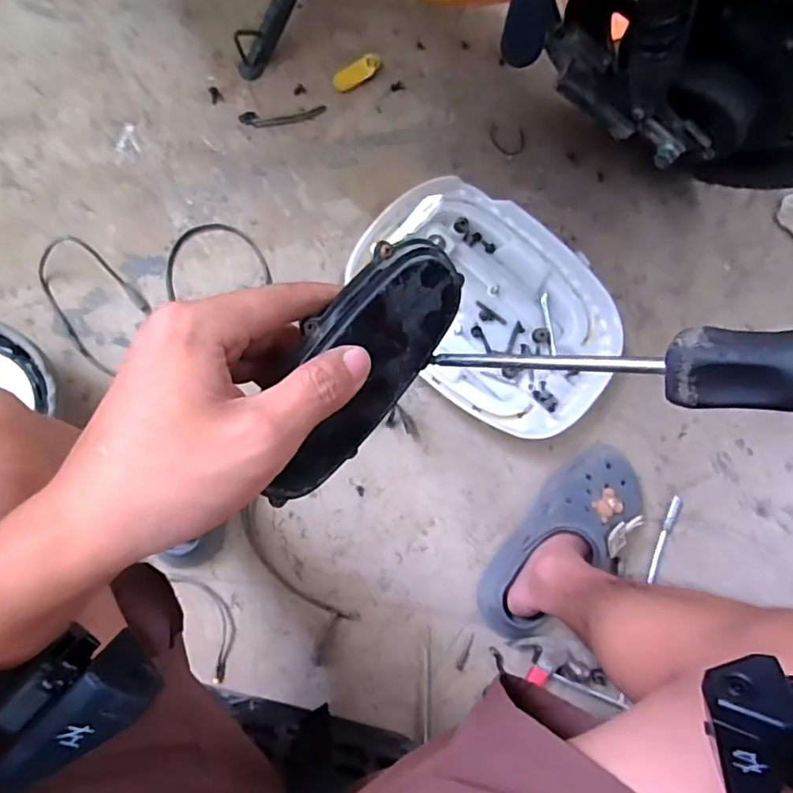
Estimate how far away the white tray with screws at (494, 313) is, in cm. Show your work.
Edges: (377, 217), (601, 394)
Physical span ≈ 38.1 cm
Span in pixels = √((601 − 377)² + (394 − 217)²) = 285 px
Focal length ≈ 560 px
Distance = focal length × physical span / span in pixels = 560 × 38.1 / 285 = 74.9 cm
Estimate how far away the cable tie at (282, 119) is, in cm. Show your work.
Edges: (238, 119), (324, 112)
Physical span ≈ 11.8 cm
Span in pixels = √((324 − 238)² + (119 − 112)²) = 86 px
Distance = focal length × physical span / span in pixels = 560 × 11.8 / 86 = 76.8 cm
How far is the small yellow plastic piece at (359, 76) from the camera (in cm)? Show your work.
Edges: (334, 88), (380, 59)
Physical span ≈ 7.7 cm
Span in pixels = √((380 − 334)² + (88 − 59)²) = 54 px
Distance = focal length × physical span / span in pixels = 560 × 7.7 / 54 = 79.9 cm
